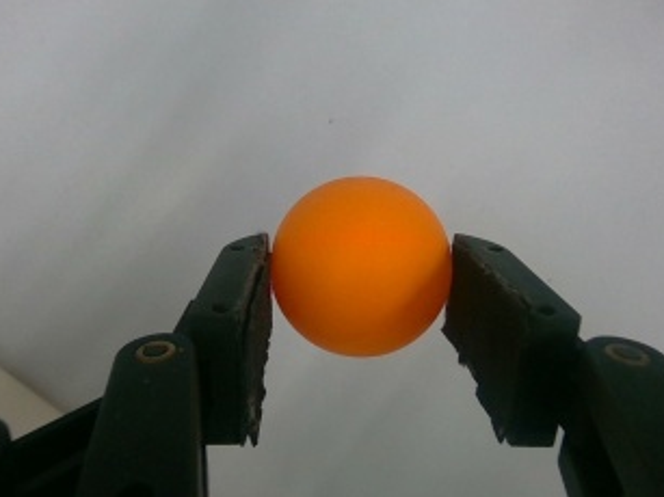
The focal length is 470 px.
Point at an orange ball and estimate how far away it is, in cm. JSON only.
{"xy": [360, 269], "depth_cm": 8.1}
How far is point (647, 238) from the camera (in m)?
0.222
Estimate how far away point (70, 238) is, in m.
0.223
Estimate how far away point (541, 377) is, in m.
0.066
